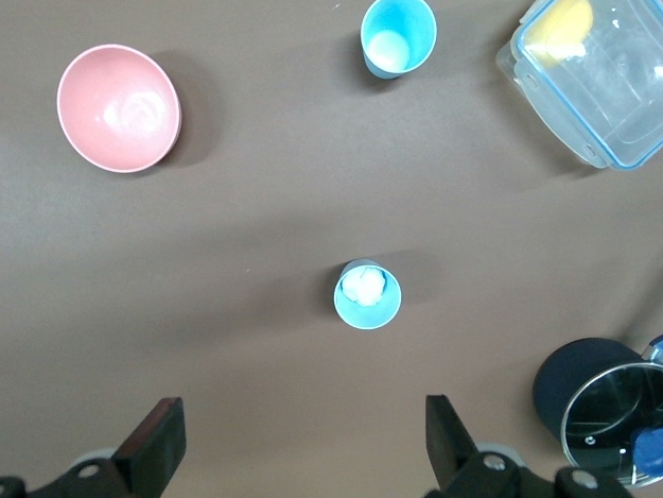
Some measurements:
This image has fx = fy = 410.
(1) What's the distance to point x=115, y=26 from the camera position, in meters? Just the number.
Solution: 0.488
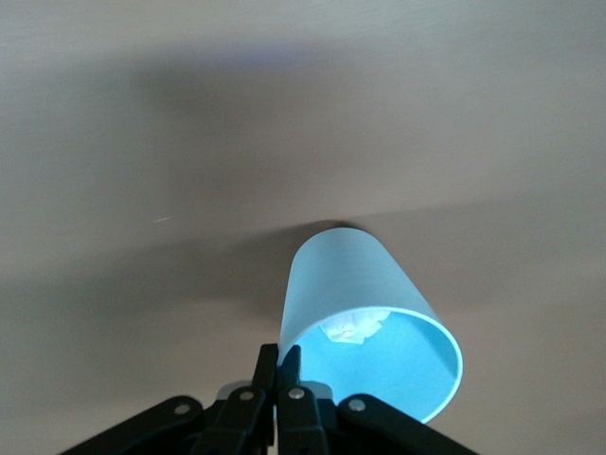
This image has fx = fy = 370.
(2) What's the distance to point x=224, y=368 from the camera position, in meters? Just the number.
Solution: 0.275
